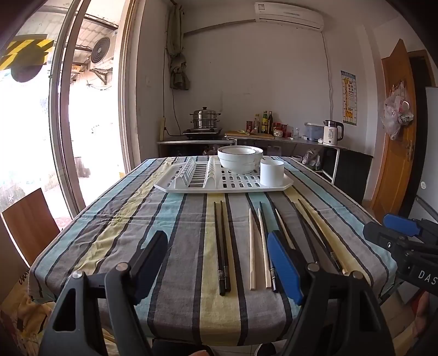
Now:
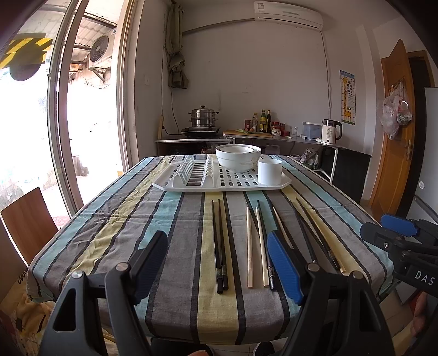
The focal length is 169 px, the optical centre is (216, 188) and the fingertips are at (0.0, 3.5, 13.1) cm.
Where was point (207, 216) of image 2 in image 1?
[209, 218]
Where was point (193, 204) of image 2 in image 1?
[196, 206]
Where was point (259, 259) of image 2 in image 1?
[261, 260]
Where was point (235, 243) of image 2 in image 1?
[237, 245]
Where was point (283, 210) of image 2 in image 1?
[285, 211]
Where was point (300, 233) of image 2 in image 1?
[303, 235]
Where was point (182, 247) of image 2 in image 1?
[184, 249]
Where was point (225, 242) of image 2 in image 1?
[227, 243]
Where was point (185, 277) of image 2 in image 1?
[187, 278]
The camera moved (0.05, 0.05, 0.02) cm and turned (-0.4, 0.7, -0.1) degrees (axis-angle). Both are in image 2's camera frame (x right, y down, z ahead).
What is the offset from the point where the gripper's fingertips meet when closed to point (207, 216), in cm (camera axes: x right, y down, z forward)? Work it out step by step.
Match in image 1: (209, 218)
Lens distortion: small
With the camera's turn undone = (209, 218) rotated by (0.4, -0.7, 0.1) degrees = (207, 217)
Parallax in y = 217 − 216 = 1 px, too small to triangulate
Depth ≈ 32.4 cm
Right of the camera = (x − centre x) × depth ÷ focal length = (207 − 216) × 32.4 ÷ 169 = -1.7 cm
Down from the camera = (y − centre y) × depth ÷ focal length = (216 − 188) × 32.4 ÷ 169 = 5.4 cm
Offset = (right, down, depth) − fingertips = (-1.7, 5.4, 32.4) − (0.0, 3.5, 13.1) = (-1.7, 1.9, 19.3) cm
If I closed now, would that point be between the fingertips? no
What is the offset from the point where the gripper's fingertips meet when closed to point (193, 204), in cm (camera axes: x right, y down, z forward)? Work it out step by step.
Match in image 1: (196, 206)
Lens distortion: small
With the camera's turn undone = (196, 206) rotated by (0.4, -0.7, 0.1) degrees = (194, 205)
Parallax in x = 194 − 193 = 1 px, too small to triangulate
Depth ≈ 36.6 cm
Right of the camera ≈ -4.9 cm
Down from the camera ≈ 3.6 cm
Offset = (right, down, depth) − fingertips = (-4.9, 3.6, 36.6) − (0.0, 3.5, 13.1) = (-4.9, 0.1, 23.5) cm
If I closed now, would that point be between the fingertips? no
